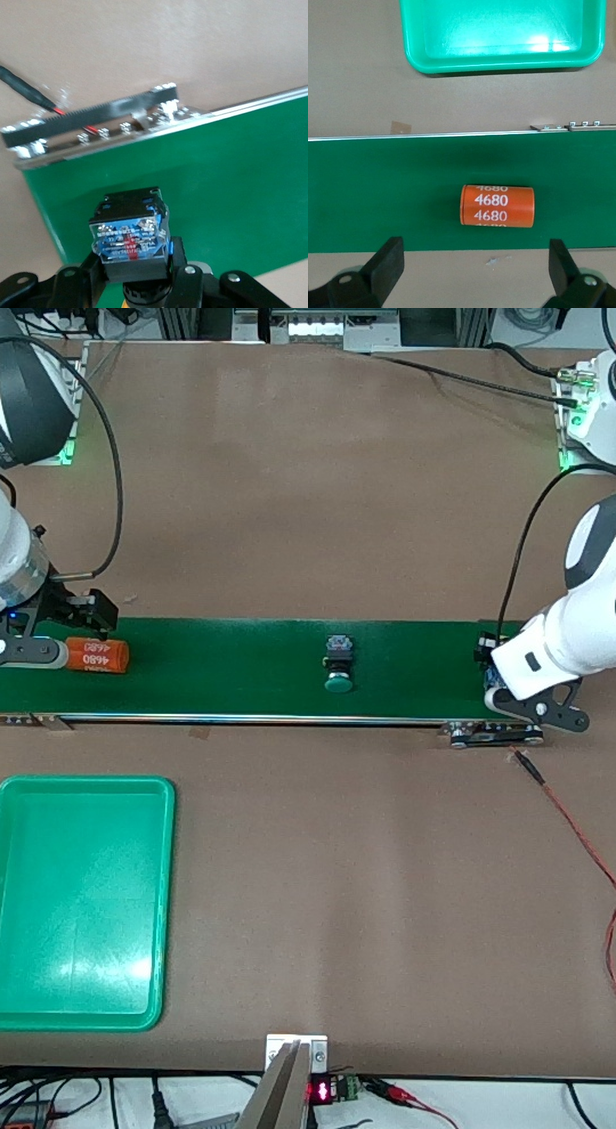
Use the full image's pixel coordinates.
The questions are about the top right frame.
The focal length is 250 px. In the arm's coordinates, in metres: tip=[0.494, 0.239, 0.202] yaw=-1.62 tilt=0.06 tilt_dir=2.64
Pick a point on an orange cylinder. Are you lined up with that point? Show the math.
Orange cylinder: pixel (498, 206)
Spot straight below the gripper: (486, 193)
Gap right in the picture ≈ 0.012 m
Gap up in the picture ≈ -0.011 m
Picture right, in the arm's axes = (cos(yaw), sin(yaw)) = (cos(-1.62), sin(-1.62)) = (-0.049, -0.999)
Picture up, in the arm's axes = (-sin(yaw), cos(yaw)) = (0.999, -0.049)
Move = gap right * picture right + gap up * picture up = 0.012 * (-0.049, -0.999) + (-0.011) * (0.999, -0.049) = (-0.012, -0.011) m
Goal = tip + move = (0.494, 0.239) + (-0.012, -0.011) = (0.482, 0.228) m
Length of the move = sqrt((-0.012)^2 + (-0.011)^2) = 0.016 m
Lined up (within 0.02 m)? 0.016 < 0.02, so yes
